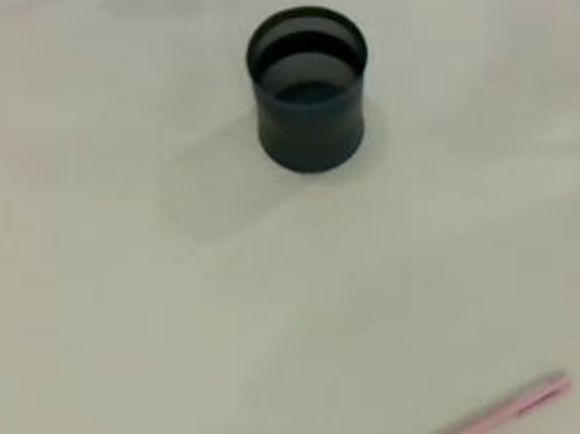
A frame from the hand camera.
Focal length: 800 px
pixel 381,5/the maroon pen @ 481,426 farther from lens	pixel 381,5
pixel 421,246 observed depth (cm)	57.9
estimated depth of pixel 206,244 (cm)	59.0
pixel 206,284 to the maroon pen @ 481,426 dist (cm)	21.8
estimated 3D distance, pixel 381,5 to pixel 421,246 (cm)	21.9
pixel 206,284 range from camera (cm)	57.7
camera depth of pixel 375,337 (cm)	55.5
